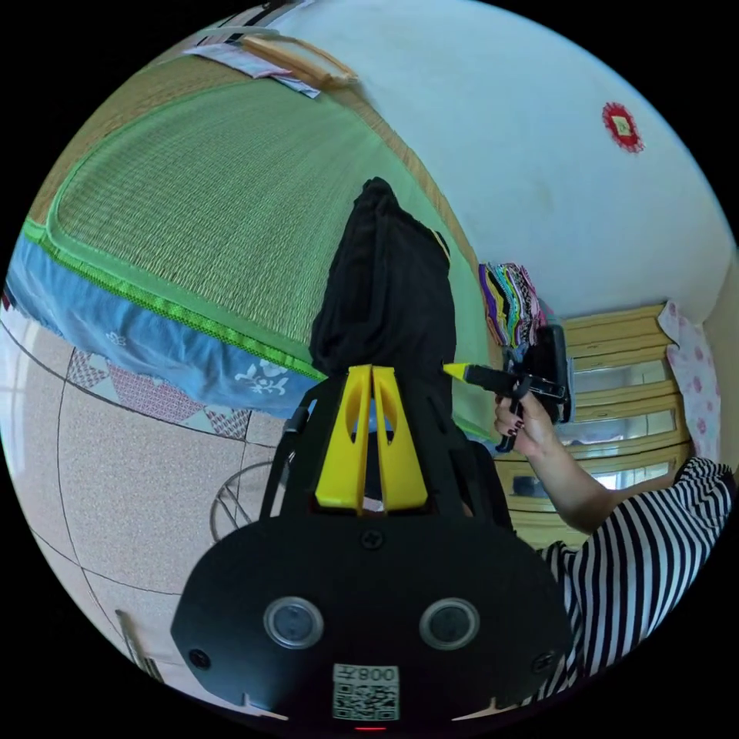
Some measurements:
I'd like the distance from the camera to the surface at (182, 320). 140 millimetres.
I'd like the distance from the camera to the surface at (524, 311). 1002 millimetres.
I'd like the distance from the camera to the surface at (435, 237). 512 millimetres.
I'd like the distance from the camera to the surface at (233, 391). 260 millimetres.
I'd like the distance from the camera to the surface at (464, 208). 933 millimetres.
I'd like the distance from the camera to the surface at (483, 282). 1152 millimetres.
